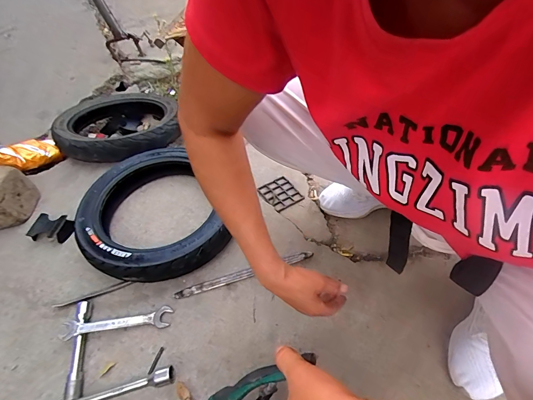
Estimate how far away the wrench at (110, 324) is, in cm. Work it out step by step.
Edges: (68, 329), (173, 312)
Real span across the view ≈ 19.7 cm
Span in the image = √((173 - 68)² + (329 - 312)²) = 106 px
Focal length ≈ 310 px
Distance from the camera = focal length × real span / span in the image = 310 × 19.7 / 106 = 57.6 cm
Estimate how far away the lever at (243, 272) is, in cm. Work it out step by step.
Edges: (174, 297), (311, 252)
Real span across the view ≈ 29.9 cm
Span in the image = √((311 - 174)² + (297 - 252)²) = 144 px
Distance from the camera = focal length × real span / span in the image = 310 × 29.9 / 144 = 64.4 cm
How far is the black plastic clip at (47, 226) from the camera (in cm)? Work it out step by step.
Edges: (30, 226), (74, 230)
Real span across the view ≈ 9.6 cm
Span in the image = √((74 - 30)² + (230 - 226)²) = 44 px
Distance from the camera = focal length × real span / span in the image = 310 × 9.6 / 44 = 67.6 cm
